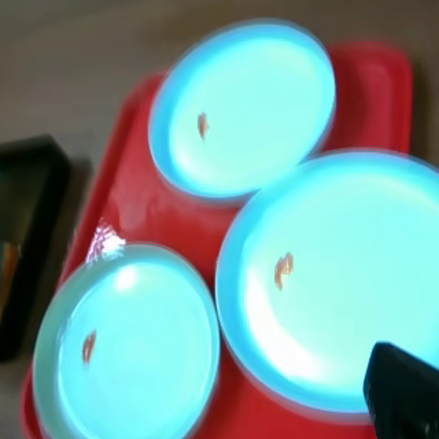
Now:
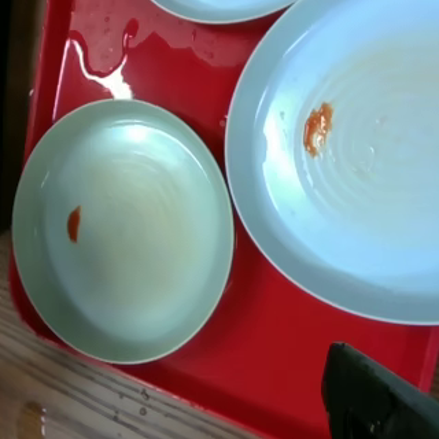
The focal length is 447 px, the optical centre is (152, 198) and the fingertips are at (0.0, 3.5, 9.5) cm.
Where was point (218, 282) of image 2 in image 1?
[204, 392]
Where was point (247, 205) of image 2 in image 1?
[230, 322]
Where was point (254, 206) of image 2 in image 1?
[235, 324]
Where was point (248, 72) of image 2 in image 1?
[234, 227]
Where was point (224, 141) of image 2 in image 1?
[215, 277]
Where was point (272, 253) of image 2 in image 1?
[247, 361]
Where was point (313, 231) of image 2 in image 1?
[279, 344]
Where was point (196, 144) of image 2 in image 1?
[196, 281]
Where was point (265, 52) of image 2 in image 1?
[247, 215]
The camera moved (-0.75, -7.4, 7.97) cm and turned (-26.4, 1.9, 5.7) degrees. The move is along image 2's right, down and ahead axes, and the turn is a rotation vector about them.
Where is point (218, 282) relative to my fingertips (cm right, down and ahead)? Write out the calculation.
In image 1: (204, 392)
Lens distortion: small
Without the rotation = (204, 392) rotated by (26.4, -1.9, -5.7) degrees = (193, 170)
Shift in y = 170 - 282 = -112 px
Pixels from centre = 170 - 198 = -28 px
Depth = (focal length × move down - pixels from centre × move ahead) / shift = (447 × (-7.4) - (-28) × 7.97) / (-112) = (-3307.8 - (-223.16)) / (-112) = -3084.64 / (-112) = 27.5 cm
Right of the camera = (x - centre x) × depth / focal length = (218 - 152) × 27.5 / 447 = 4.1 cm
Down from the camera = (y - centre y) × depth / focal length = (282 - 198) × 27.5 / 447 = 5.2 cm
Offset = (right, down, depth) - fingertips = (4.1, 5.2, 27.5) - (0.0, 3.5, 9.5) = (4.1, 1.7, 18.0) cm
If I closed now, would that point be between the fingertips? no
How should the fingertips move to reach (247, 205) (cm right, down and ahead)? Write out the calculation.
In image 1: (230, 322)
Lens distortion: small
Without the rotation = (230, 322) rotated by (26.4, -1.9, -5.7) degrees = (215, 105)
Shift in y = 105 - 205 = -100 px
Pixels from centre = 105 - 198 = -93 px
Depth = (focal length × move down - pixels from centre × move ahead) / shift = (447 × (-7.4) - (-93) × 7.97) / (-100) = (-3307.8 - (-741.21)) / (-100) = -2566.59 / (-100) = 25.7 cm
Right of the camera = (x - centre x) × depth / focal length = (247 - 152) × 25.7 / 447 = 5.5 cm
Down from the camera = (y - centre y) × depth / focal length = (205 - 198) × 25.7 / 447 = 0.4 cm
Offset = (right, down, depth) - fingertips = (5.5, 0.4, 25.7) - (0.0, 3.5, 9.5) = (5.5, -3.1, 16.2) cm
If I closed now, would that point be between the fingertips? no
